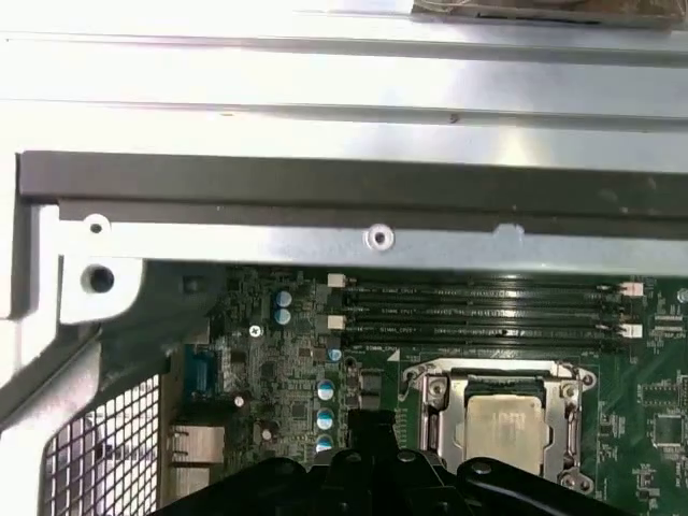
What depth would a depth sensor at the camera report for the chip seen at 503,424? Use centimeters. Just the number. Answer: 21.5
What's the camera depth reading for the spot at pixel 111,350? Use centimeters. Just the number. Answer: 10.1
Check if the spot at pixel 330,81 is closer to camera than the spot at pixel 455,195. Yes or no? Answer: No
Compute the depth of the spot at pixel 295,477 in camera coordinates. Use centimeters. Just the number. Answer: 10.5
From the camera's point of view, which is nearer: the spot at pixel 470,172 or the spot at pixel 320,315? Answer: spot at pixel 470,172
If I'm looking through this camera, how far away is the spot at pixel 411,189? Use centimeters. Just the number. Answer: 7.4
